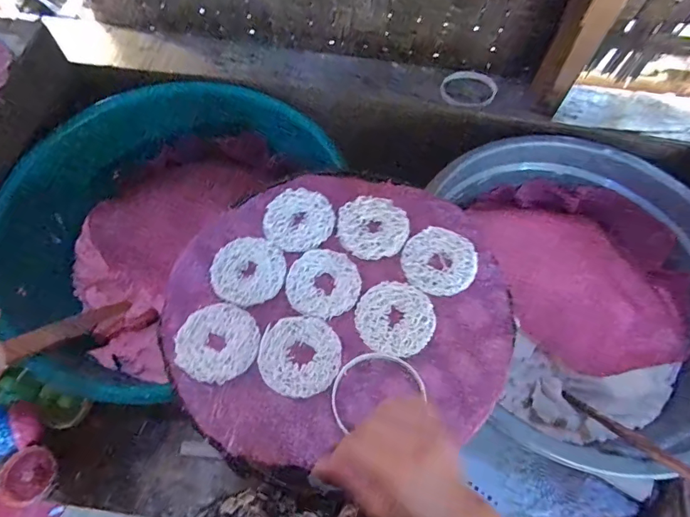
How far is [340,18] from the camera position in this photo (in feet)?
2.285

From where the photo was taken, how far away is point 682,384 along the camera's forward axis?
524mm

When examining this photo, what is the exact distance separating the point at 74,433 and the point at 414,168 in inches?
23.53

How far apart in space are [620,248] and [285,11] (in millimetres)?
644

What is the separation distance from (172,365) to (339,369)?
0.165 m

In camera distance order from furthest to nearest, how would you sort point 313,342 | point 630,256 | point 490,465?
point 630,256, point 490,465, point 313,342

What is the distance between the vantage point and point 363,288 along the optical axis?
0.461 m

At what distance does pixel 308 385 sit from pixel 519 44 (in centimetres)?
62.6

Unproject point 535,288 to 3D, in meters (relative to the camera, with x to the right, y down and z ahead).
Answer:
(0.260, 0.041, 0.583)

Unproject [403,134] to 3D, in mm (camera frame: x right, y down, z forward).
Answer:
(92, -196, 672)

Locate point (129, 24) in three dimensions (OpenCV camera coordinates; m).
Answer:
(-0.390, -0.425, 0.764)

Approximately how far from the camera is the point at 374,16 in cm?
68.8

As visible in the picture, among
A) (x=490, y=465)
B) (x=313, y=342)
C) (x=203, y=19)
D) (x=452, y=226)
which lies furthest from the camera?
(x=203, y=19)

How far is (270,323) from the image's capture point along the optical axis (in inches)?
17.37

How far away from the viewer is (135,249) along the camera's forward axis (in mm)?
583

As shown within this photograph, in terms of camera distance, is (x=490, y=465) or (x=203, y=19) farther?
(x=203, y=19)

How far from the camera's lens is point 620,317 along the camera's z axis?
570mm

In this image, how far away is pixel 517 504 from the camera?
1.750 feet

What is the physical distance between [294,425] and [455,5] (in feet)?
2.111

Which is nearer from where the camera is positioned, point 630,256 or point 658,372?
point 658,372

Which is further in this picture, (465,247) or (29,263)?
(29,263)

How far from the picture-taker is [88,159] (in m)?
0.580

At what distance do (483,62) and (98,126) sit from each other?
0.613 metres
